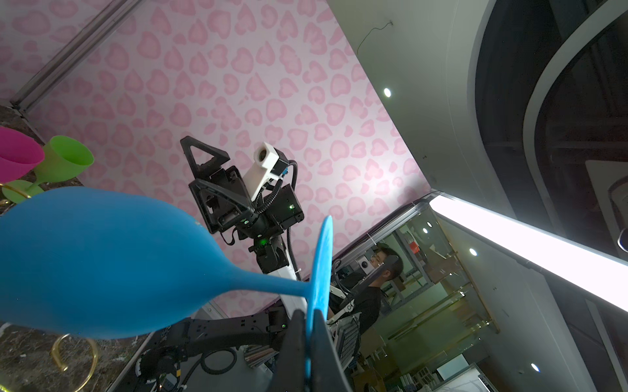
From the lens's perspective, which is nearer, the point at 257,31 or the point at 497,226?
the point at 497,226

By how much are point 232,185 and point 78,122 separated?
0.747 metres

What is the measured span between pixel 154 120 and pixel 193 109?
134mm

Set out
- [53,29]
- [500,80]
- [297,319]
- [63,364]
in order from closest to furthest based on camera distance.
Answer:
1. [297,319]
2. [63,364]
3. [53,29]
4. [500,80]

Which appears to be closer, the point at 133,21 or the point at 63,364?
the point at 63,364

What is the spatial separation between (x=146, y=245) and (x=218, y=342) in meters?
0.522

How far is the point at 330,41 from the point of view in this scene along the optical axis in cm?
71.0

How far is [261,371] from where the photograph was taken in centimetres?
87.9

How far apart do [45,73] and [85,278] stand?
94.3 cm

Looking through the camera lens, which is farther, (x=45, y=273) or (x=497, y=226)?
(x=497, y=226)

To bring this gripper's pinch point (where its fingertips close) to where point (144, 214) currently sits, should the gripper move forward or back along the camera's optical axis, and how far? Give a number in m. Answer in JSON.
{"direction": "forward", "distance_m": 0.026}

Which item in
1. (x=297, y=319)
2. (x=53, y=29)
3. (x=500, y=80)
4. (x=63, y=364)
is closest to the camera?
(x=297, y=319)

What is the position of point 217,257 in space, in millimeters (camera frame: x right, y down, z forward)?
(-45, 30, 113)

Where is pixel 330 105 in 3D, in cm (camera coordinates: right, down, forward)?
(8.7, -29.2, 75.6)

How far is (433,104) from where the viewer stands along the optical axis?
228.5 cm

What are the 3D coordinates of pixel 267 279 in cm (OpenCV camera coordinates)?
(-1.8, 3.6, 10.2)

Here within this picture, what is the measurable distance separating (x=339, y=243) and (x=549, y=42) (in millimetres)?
2239

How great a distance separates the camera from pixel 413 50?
2080mm

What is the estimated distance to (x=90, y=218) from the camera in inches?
4.34

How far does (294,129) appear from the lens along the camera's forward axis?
76.7 centimetres

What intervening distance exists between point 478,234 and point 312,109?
1.918 ft

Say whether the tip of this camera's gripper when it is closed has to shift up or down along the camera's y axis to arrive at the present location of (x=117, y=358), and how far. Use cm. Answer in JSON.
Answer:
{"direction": "down", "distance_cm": 30.6}

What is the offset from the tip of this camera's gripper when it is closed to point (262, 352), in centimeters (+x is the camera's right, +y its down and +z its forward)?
(-15.8, 49.5, 72.5)

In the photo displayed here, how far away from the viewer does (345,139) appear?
78.3 cm

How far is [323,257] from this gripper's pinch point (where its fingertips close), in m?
0.027

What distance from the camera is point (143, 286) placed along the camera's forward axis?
0.329ft

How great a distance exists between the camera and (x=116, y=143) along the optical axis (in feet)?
2.417
